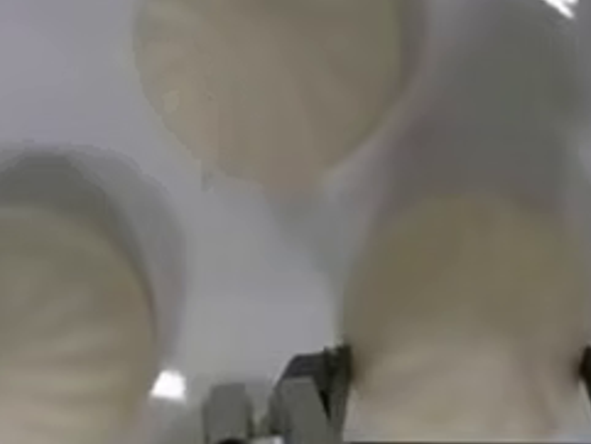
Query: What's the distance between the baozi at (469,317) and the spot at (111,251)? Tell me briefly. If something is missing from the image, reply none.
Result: Straight line: 11.1 centimeters.
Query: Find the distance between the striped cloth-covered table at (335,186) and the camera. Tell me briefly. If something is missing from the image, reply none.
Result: none
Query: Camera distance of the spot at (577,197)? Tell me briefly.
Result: About 25.6 centimeters.
